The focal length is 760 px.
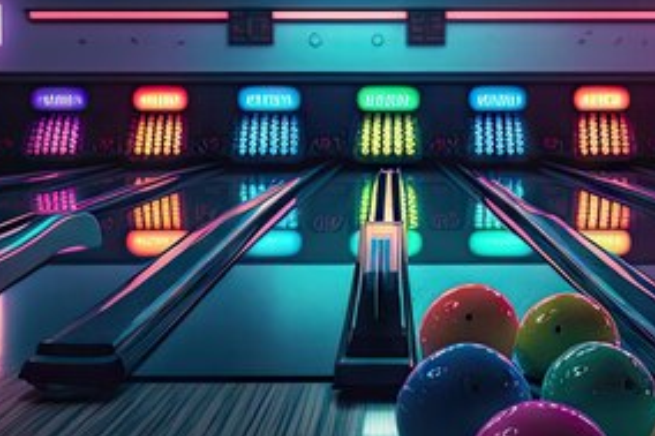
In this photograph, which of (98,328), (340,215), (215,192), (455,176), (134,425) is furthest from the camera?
(455,176)

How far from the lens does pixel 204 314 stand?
223 centimetres

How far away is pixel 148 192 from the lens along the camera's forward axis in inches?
198

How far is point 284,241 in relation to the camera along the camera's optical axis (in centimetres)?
331

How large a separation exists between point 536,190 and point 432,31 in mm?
2416

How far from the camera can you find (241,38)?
6.96 m

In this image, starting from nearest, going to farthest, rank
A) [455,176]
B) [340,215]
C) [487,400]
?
1. [487,400]
2. [340,215]
3. [455,176]

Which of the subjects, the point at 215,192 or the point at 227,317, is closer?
the point at 227,317

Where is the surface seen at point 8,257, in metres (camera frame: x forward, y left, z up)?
(2.73, 1.08, -0.13)

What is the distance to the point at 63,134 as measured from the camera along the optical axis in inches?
283

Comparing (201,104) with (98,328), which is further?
(201,104)

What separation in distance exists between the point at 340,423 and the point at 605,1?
6.21 metres

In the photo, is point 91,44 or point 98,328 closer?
point 98,328

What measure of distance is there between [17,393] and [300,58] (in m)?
5.59

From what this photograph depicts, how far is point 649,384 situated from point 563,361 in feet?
0.47

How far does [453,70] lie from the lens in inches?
271

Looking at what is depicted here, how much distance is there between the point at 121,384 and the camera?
1.74m

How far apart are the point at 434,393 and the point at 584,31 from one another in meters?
6.30

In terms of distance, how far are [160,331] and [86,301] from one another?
0.44m

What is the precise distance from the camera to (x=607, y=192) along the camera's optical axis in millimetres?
4894

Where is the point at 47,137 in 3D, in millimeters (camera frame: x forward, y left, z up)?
(7175, 2538, 757)

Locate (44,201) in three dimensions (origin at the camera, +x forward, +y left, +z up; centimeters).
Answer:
(449, 159, 10)

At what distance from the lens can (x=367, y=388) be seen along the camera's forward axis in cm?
164
